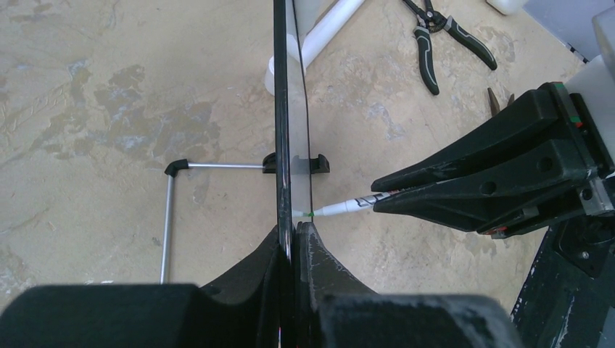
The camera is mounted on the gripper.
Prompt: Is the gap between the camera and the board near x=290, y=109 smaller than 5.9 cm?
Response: nope

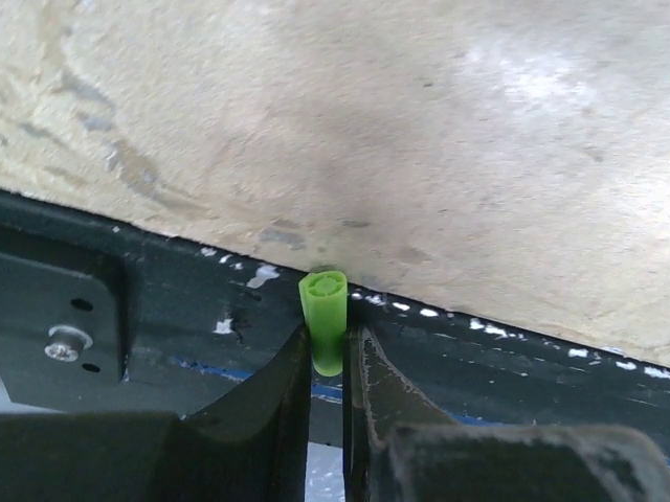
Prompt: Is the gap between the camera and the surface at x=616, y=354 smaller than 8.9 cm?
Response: nope

